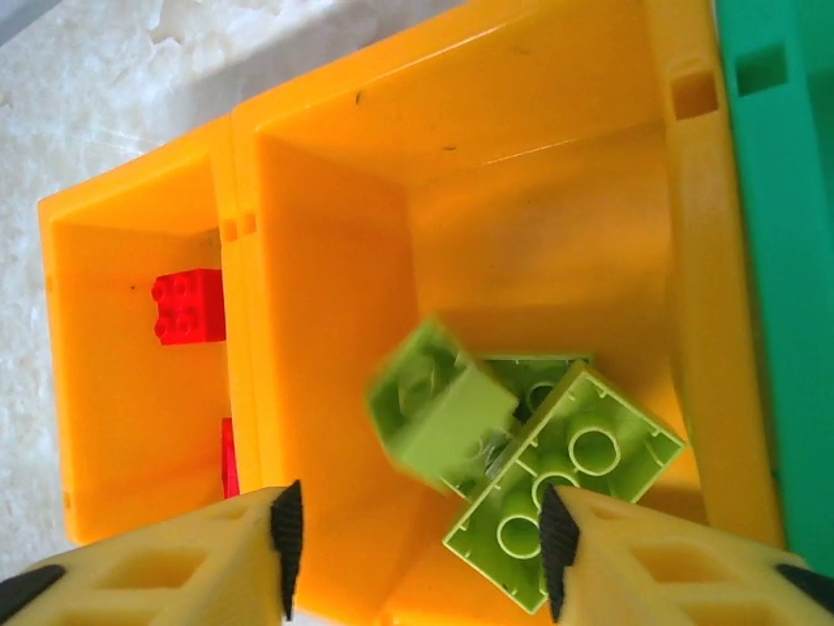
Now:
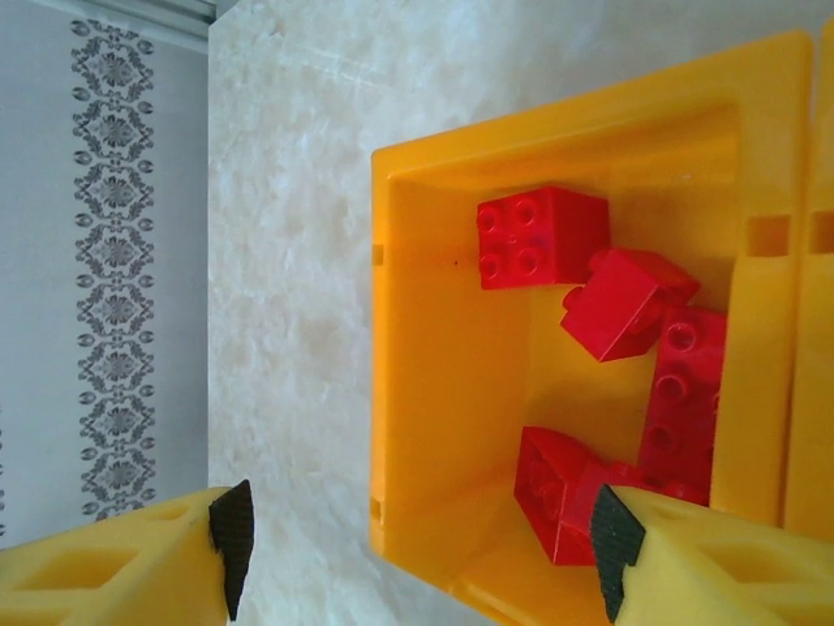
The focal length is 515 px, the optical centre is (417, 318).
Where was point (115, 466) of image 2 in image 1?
out of view
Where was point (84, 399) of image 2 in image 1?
out of view
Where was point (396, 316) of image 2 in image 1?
[71, 332]
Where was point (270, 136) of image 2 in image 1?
[6, 200]
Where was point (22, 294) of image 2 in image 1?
out of view
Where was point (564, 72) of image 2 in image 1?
hidden
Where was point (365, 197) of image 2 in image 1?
hidden
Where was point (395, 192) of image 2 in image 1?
[60, 233]
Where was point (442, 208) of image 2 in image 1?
[110, 244]
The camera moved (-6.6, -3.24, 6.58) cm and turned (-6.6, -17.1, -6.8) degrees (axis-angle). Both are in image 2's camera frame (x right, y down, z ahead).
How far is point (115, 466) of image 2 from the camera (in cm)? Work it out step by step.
In image 1: out of view, so can't triangulate
Depth by eye: about 54.2 cm
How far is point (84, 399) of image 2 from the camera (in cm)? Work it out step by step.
In image 1: out of view, so can't triangulate
Depth by eye: about 51.6 cm
